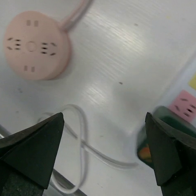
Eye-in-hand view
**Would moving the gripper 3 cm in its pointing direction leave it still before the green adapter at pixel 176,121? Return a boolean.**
False

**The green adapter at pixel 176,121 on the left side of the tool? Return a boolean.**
False

